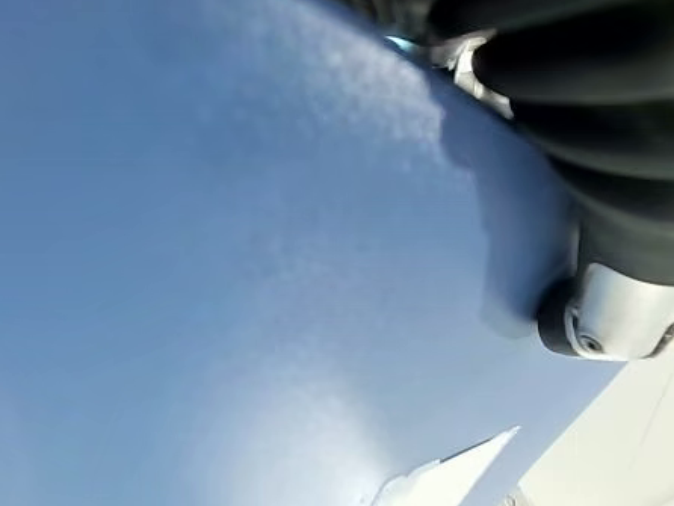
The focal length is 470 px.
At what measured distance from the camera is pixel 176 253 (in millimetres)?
61

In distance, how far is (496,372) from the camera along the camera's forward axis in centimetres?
11.4

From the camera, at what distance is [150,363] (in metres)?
0.067

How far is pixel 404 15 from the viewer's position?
0.062m

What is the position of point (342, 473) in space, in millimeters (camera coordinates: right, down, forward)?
(1, 52, 107)

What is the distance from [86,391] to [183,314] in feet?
0.052

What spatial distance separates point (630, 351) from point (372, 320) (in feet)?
0.163

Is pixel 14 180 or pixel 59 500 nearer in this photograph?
pixel 14 180

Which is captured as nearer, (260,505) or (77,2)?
(77,2)

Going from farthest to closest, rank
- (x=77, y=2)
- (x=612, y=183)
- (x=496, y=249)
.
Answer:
(x=496, y=249), (x=612, y=183), (x=77, y=2)

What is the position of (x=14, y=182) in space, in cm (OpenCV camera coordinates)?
(-3.1, -0.7, 5.0)

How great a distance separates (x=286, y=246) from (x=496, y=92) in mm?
39

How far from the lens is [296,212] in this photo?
66 mm

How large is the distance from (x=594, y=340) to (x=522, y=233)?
2.6 centimetres

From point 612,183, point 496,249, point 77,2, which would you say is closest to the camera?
point 77,2

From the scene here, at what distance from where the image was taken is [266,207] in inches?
2.49

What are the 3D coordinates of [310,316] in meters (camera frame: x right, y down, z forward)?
(-0.004, 0.011, 0.077)

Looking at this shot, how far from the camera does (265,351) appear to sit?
0.076m

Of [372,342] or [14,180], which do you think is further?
[372,342]

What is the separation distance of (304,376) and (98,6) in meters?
0.060

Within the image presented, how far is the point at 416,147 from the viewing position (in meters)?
0.069

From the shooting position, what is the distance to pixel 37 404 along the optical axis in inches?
2.43
